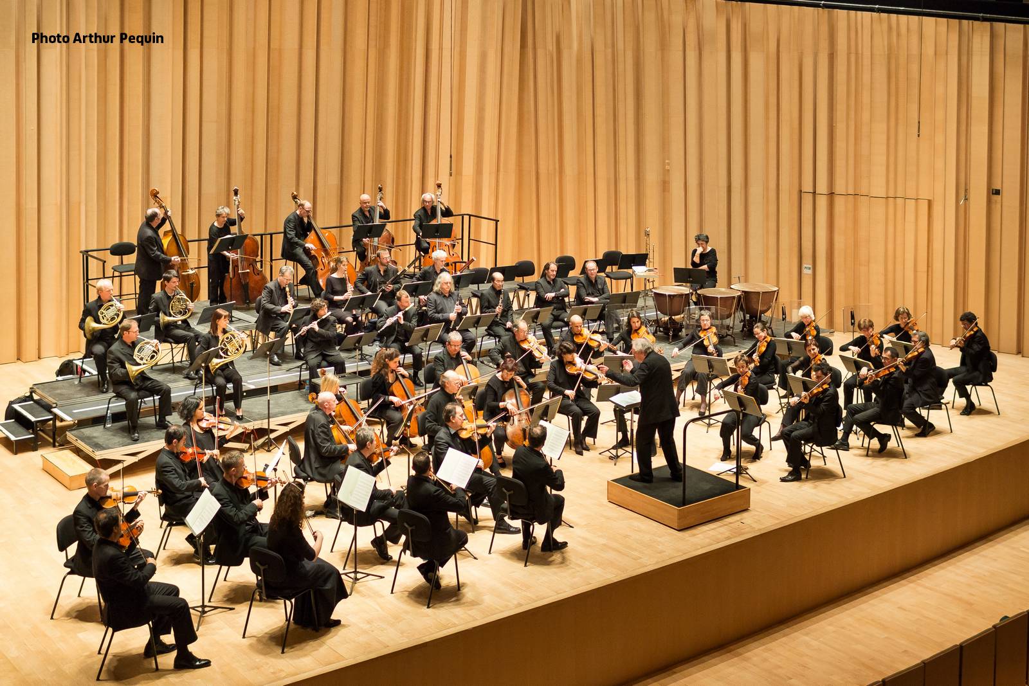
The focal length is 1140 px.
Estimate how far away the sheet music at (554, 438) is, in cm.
775.8
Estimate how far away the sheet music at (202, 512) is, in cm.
648.8
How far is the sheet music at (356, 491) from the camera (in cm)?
687.1
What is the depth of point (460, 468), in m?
7.04
